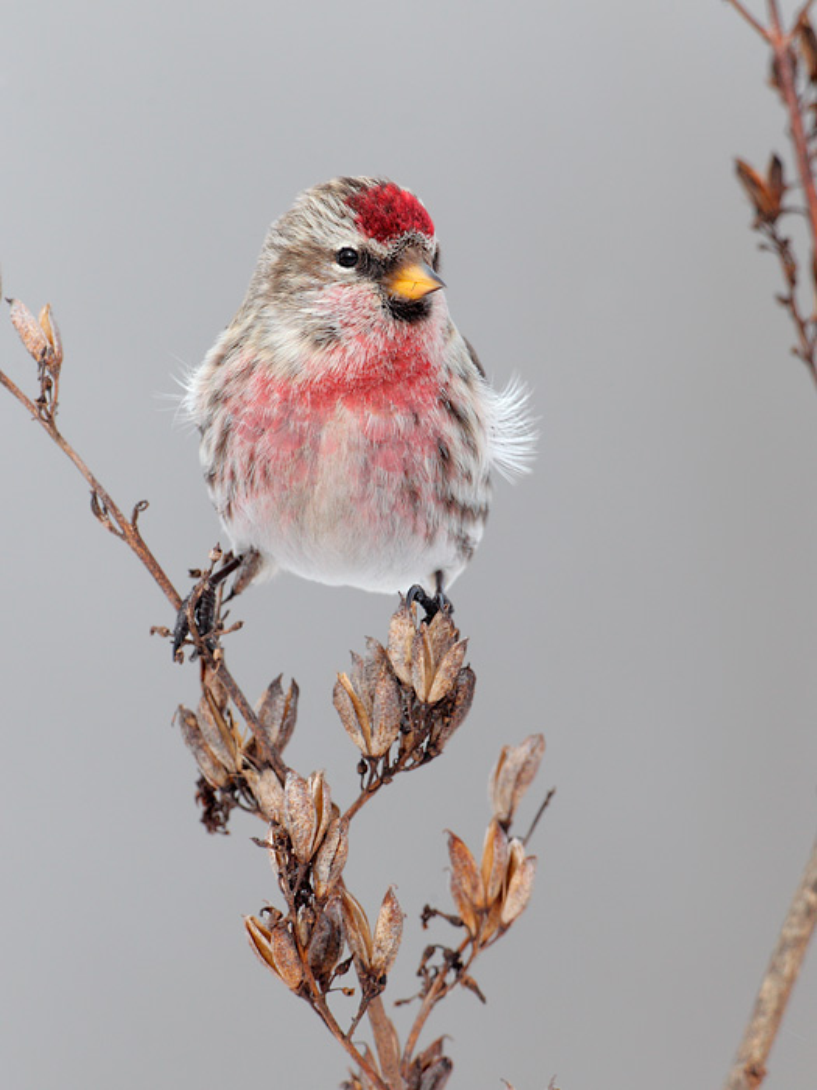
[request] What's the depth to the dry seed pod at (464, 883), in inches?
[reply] about 11.4 inches
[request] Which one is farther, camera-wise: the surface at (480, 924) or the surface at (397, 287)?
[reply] the surface at (397, 287)
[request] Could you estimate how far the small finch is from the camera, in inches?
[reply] about 14.0 inches
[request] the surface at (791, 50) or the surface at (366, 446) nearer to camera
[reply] the surface at (791, 50)
